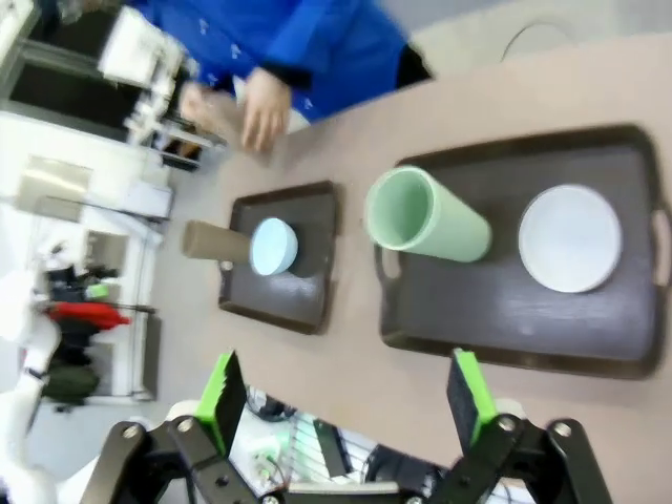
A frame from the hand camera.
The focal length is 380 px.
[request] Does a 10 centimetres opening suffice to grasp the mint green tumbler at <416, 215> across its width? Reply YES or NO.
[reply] YES.
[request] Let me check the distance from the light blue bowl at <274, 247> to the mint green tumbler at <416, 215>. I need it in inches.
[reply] 14 inches.
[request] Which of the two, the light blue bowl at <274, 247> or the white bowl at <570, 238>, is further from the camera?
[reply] The light blue bowl.
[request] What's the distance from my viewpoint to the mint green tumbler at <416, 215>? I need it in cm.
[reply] 45 centimetres.
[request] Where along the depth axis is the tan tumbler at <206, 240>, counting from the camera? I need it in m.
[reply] 0.77 metres.
